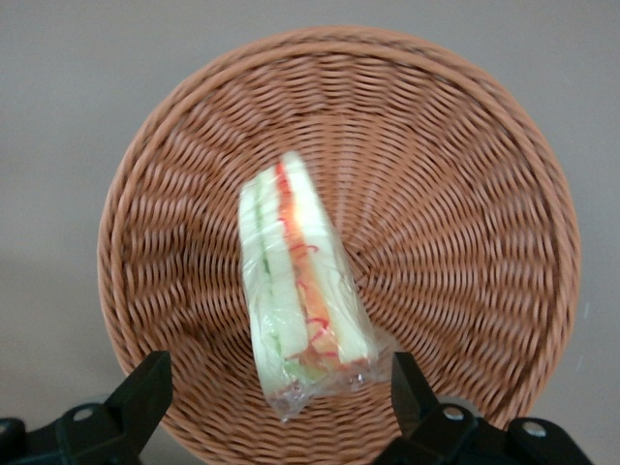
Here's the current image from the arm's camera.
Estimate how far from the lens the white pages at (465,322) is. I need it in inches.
The camera can't see the white pages from here.
